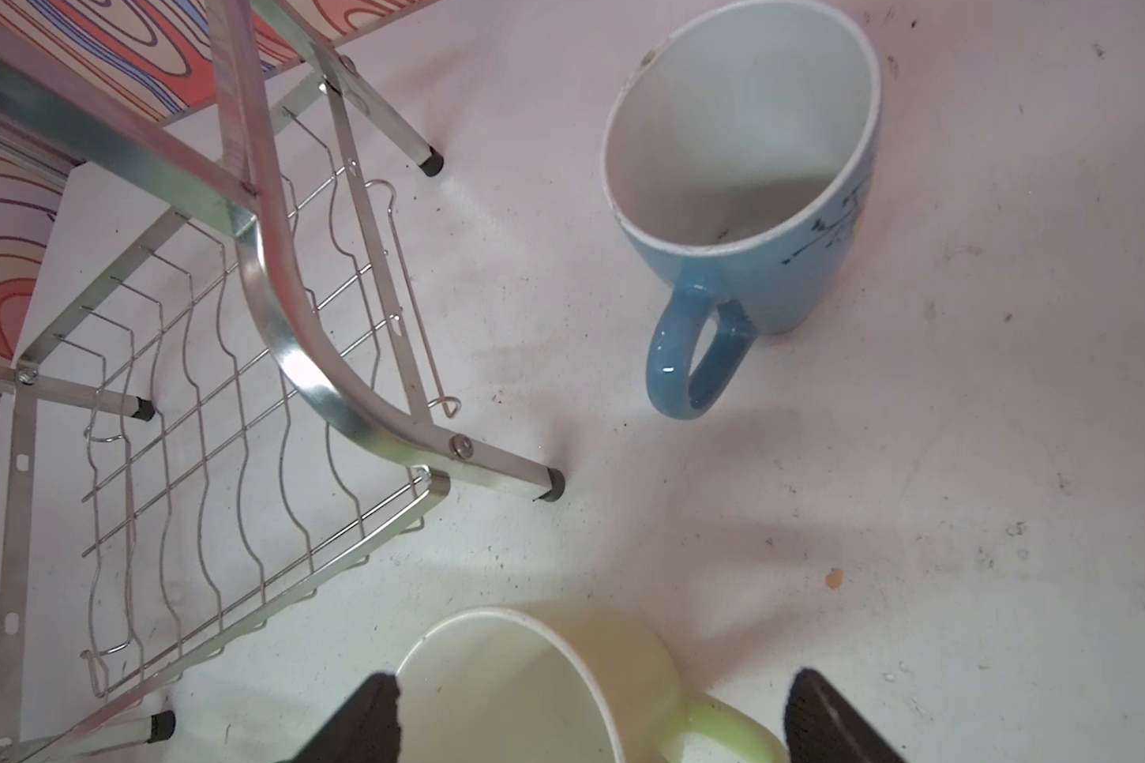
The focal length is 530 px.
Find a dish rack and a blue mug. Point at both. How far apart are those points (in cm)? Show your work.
Dish rack: at (247, 411), depth ~ 38.4 cm
Blue mug: at (748, 111), depth ~ 19.2 cm
Difference in the image plane ~ 32.1 cm
Depth difference = 38.4 - 19.2 = 19.2 cm
Straight-line distance = sqrt(difference in the image plane**2 + depth difference**2) = sqrt(32.1**2 + 19.2**2) = 37.4 cm
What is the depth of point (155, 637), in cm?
36.8
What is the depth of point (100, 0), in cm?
46.7
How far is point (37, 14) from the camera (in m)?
0.48
